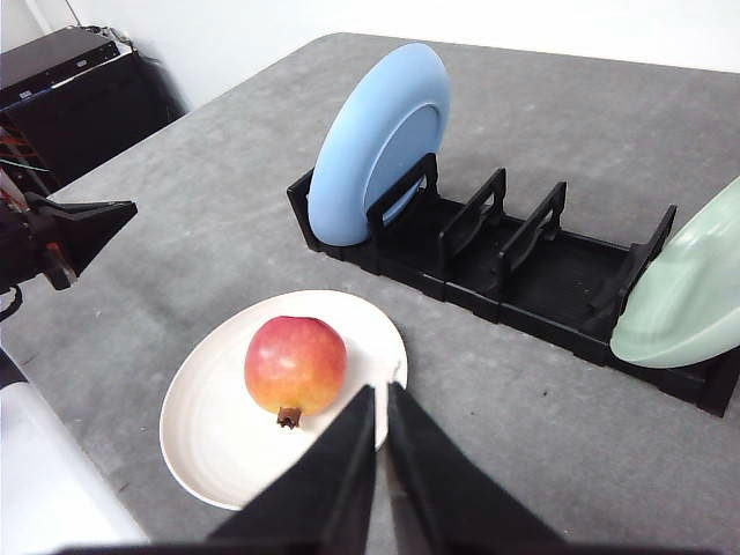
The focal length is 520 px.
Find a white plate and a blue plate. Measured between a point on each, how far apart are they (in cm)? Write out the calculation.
White plate: pixel (227, 450), depth ≈ 40.0 cm
Blue plate: pixel (391, 120), depth ≈ 42.4 cm
Difference in the image plane ≈ 28.8 cm
Depth difference = 42.4 - 40.0 = 2.4 cm
Straight-line distance = √(difference in the image plane² + depth difference²) = √(28.8² + 2.4²) = 28.9 cm
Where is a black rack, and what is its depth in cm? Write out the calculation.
Position in the image: (544, 280)
Edges: (497, 321), (551, 190)
Span in pixels = √((551 - 497)² + (321 - 190)²) = 142 px
True span ≈ 12.2 cm
Depth = focal length × true span / span in pixels = 520 × 12.2 / 142 = 44.7 cm
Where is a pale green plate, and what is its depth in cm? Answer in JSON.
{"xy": [702, 297], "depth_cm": 37.8}
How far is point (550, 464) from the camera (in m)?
0.353
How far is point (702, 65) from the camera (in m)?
0.671
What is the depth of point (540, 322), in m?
0.418
